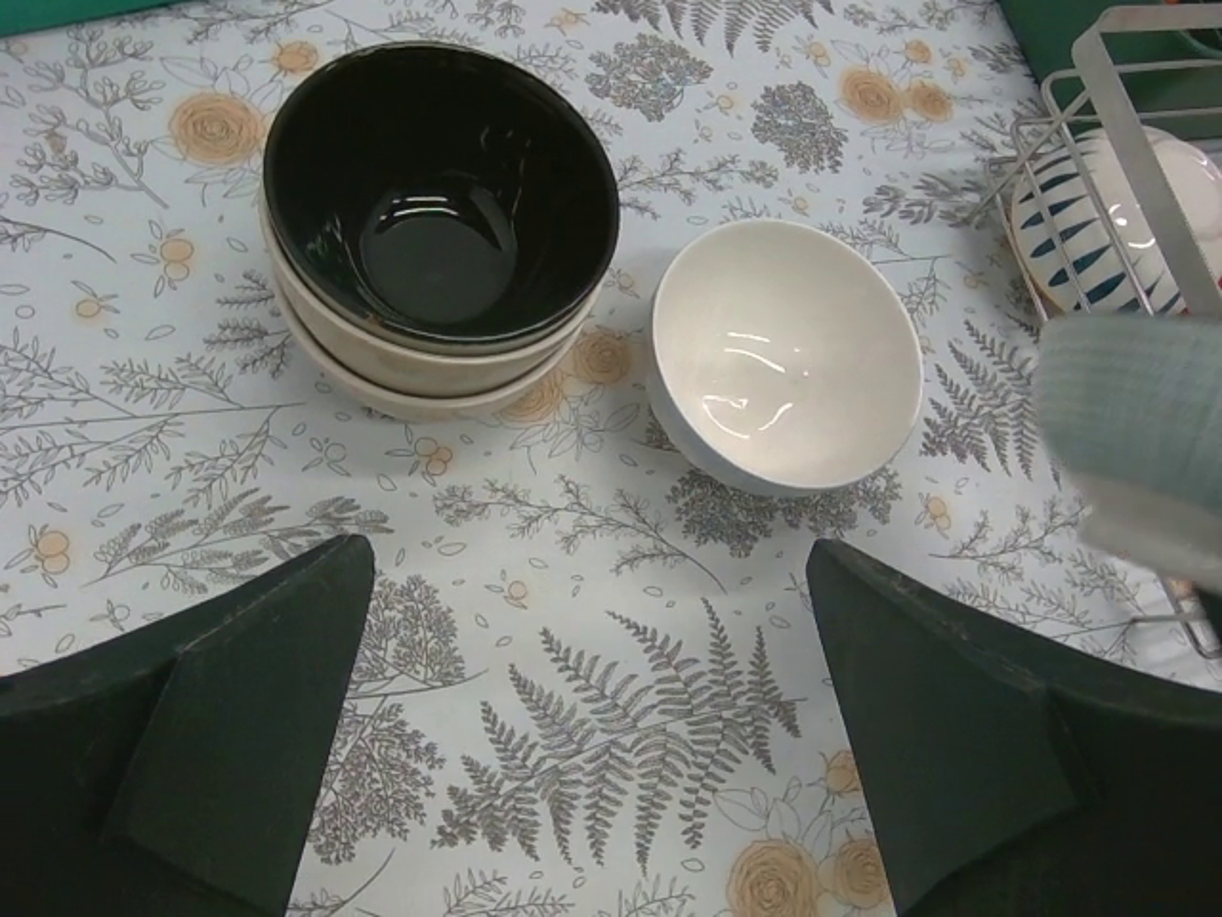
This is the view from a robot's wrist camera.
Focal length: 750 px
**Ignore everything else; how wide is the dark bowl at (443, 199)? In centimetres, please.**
11.1 cm

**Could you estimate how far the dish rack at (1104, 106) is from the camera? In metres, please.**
0.323 m

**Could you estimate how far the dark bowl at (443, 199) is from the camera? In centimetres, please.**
27.9 cm

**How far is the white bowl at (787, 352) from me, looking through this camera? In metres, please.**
0.339 m

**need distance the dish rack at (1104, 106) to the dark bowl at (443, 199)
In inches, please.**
11.3 in

